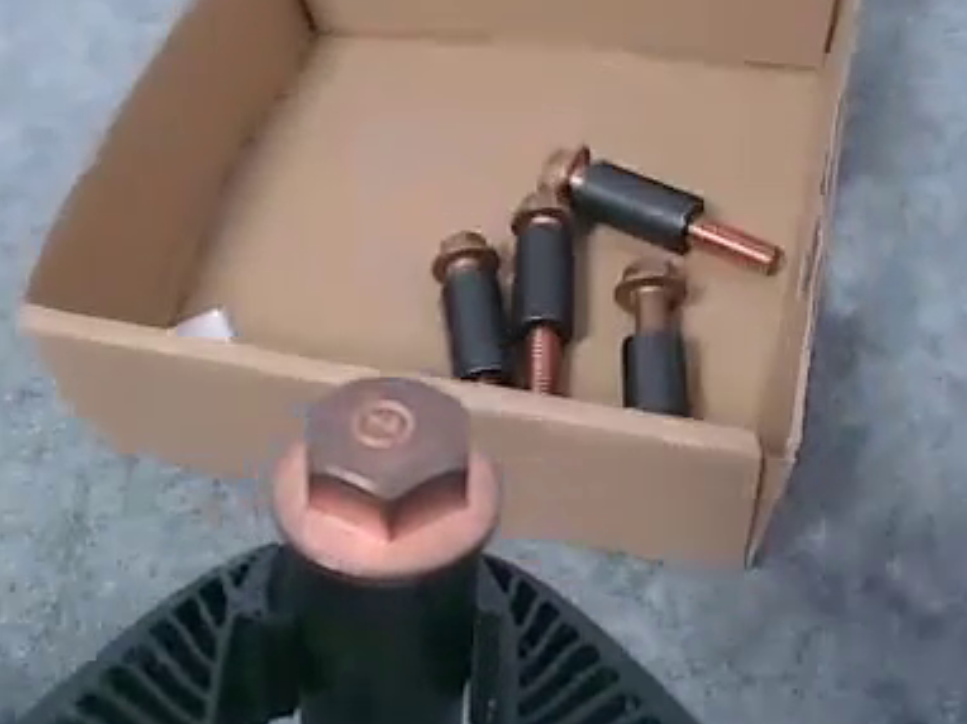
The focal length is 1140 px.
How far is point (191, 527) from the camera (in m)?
0.322
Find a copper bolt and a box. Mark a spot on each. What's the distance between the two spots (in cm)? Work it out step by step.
Copper bolt: at (654, 287), depth ≈ 32.5 cm
Box: at (396, 36), depth ≈ 41.7 cm
Gap across the image ≈ 12.6 cm
Depth gap = 41.7 − 32.5 = 9.2 cm
Straight-line distance = √(gap across the image² + depth gap²) = √(12.6² + 9.2²) = 15.6 cm
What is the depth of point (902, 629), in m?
0.278
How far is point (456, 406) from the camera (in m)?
0.109
